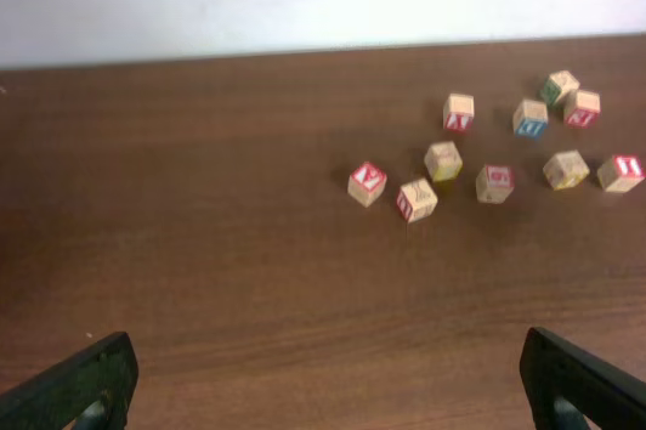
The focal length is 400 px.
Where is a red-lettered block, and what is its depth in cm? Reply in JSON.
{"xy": [367, 179], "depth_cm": 42.5}
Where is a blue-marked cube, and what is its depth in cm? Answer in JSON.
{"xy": [531, 114], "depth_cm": 48.4}
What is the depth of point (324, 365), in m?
0.360
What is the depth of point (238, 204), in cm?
43.9
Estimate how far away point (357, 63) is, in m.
0.562
